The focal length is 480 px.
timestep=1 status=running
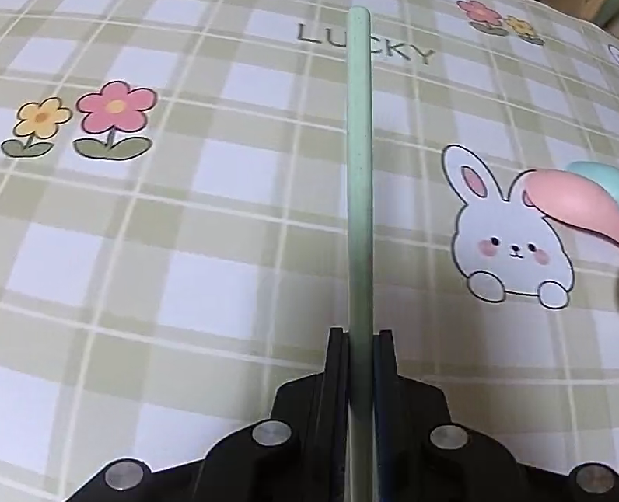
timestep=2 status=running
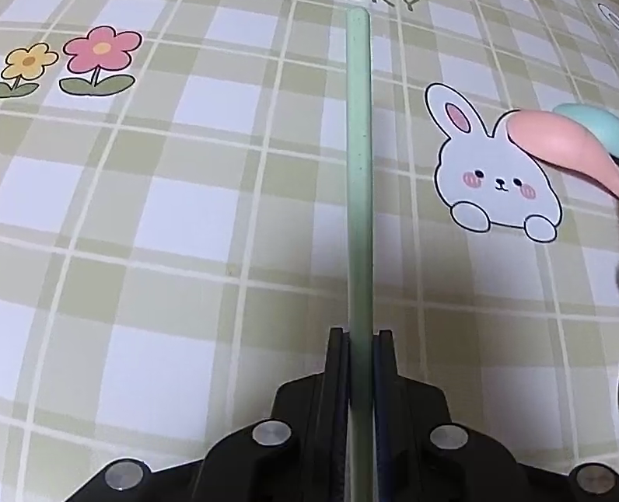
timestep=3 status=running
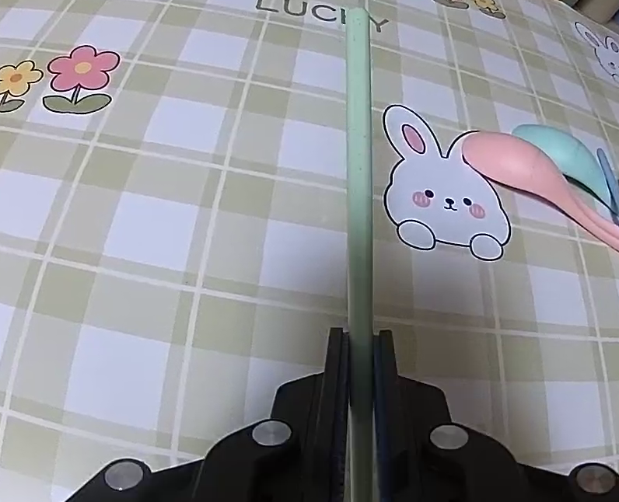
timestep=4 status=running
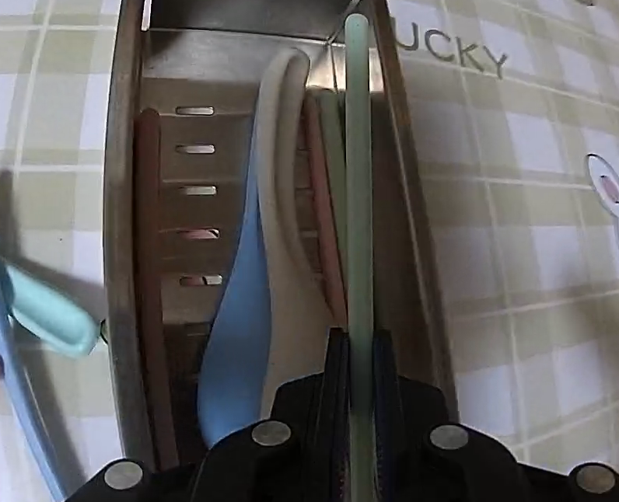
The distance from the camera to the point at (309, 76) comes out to 19 centimeters.
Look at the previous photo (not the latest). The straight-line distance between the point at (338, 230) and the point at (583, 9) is 52 centimeters.
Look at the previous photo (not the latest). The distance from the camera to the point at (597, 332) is 22 centimeters.
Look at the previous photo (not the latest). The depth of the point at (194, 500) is 7 centimeters.
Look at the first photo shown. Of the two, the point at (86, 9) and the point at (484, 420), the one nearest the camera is the point at (484, 420).
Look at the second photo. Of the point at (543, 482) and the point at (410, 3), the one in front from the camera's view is the point at (543, 482).
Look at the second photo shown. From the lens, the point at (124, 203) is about 17 centimeters away.
